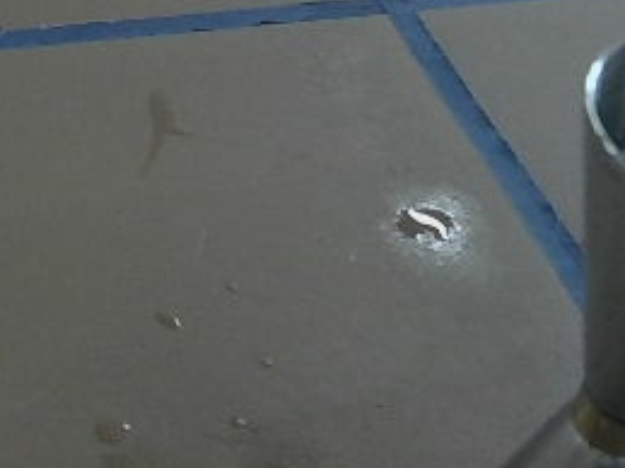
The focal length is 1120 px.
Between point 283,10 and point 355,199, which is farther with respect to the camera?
point 283,10

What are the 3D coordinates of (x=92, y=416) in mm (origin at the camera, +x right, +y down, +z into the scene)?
(-48, 40, 250)

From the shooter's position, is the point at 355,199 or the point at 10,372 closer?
the point at 10,372

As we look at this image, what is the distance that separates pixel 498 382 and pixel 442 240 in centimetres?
4.7

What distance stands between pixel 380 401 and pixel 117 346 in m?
0.062

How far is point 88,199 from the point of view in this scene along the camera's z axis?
299 millimetres

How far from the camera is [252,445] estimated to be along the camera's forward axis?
0.250 metres

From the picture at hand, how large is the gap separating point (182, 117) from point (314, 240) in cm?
6.1

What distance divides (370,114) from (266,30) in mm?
52

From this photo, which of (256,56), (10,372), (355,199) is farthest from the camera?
(256,56)

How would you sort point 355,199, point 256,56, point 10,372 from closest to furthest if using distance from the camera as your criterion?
point 10,372, point 355,199, point 256,56

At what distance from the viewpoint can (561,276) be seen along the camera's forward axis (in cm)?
29.7

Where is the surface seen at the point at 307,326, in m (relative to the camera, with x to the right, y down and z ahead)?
(-0.001, 0.022, 0.276)

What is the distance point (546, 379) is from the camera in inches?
10.69

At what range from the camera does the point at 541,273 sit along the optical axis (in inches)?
11.70

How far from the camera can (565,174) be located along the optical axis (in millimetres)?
328

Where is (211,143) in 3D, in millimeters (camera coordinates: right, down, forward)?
(-29, -26, 320)

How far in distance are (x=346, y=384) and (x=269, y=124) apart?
0.096 metres

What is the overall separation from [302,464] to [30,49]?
6.57 inches

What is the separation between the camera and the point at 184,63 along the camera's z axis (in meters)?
0.347

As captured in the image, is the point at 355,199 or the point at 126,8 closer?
the point at 355,199

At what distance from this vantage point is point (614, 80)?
164 mm

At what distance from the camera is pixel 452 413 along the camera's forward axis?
261 millimetres
